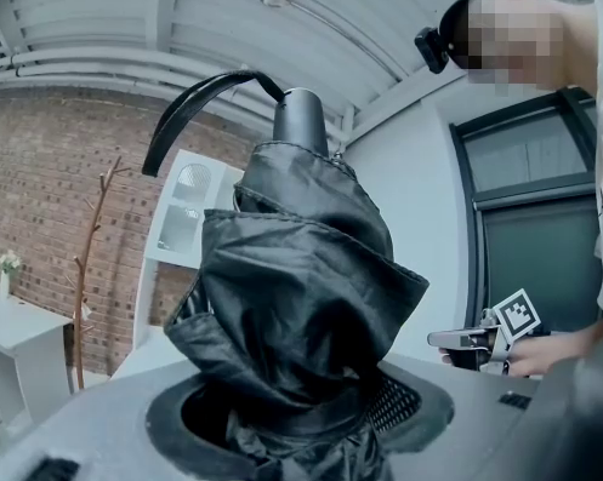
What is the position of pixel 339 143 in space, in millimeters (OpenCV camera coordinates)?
(349, -917, 1628)

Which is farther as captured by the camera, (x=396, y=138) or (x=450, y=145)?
(x=396, y=138)

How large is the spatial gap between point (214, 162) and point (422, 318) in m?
1.481

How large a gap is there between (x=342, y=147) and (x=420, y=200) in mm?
955

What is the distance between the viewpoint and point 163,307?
40.18 inches

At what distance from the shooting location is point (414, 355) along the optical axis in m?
0.771

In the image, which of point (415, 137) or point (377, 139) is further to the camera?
point (377, 139)

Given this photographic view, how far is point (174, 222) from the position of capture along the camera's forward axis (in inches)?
34.69

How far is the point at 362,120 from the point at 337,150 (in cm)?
37.6

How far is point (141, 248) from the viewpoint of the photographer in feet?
3.316

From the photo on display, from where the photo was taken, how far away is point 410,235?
3.360 feet

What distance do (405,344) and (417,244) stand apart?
0.579 metres

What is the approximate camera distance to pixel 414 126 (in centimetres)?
116.3

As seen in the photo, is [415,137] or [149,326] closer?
[149,326]

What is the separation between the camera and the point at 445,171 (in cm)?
89.5

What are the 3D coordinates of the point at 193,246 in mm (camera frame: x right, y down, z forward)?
(-584, 23, 912)

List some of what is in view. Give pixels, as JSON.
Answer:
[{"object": "folded black umbrella", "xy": [299, 304]}]

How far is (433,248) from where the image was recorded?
0.874m
